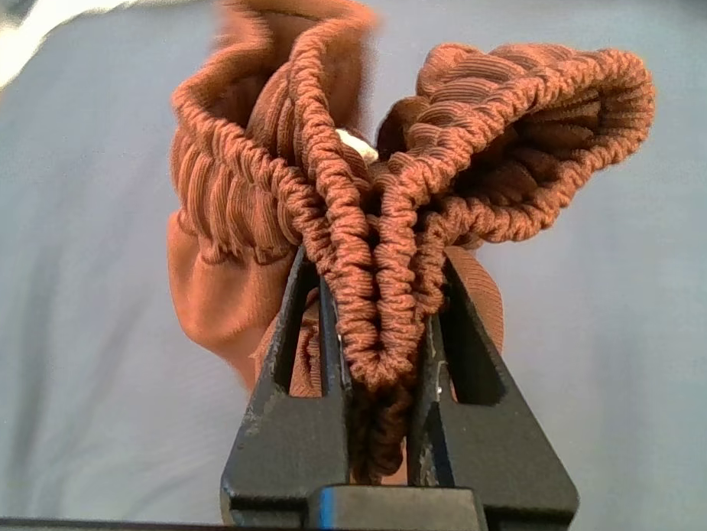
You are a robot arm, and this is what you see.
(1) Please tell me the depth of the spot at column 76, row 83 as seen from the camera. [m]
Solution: It's roughly 0.608 m from the lens.
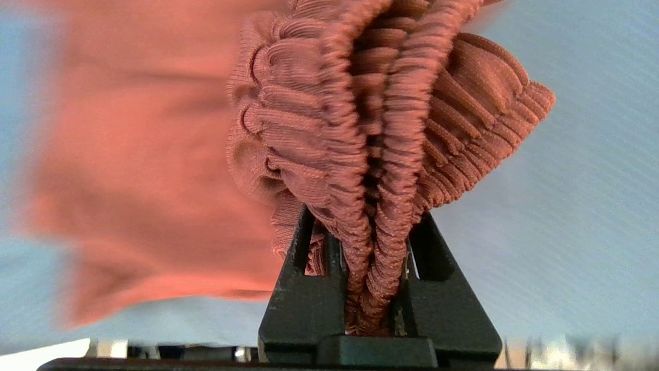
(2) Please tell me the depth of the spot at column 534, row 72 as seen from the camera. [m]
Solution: It's roughly 0.219 m from the lens.
